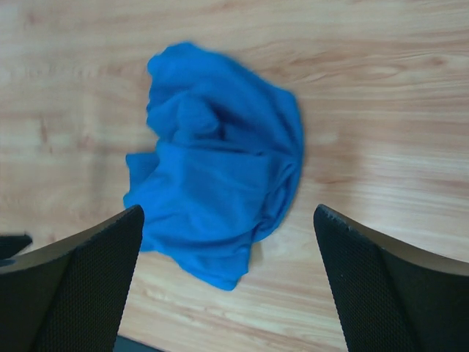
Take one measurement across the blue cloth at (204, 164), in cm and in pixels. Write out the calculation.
Physical span ~ 21.2 cm
Endpoints: (162, 252), (249, 71)
Span in the image = sqrt((249 - 162)**2 + (252 - 71)**2) = 201 px
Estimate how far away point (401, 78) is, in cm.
26.7
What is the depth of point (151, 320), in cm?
38.5
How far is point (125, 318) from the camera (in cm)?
40.2
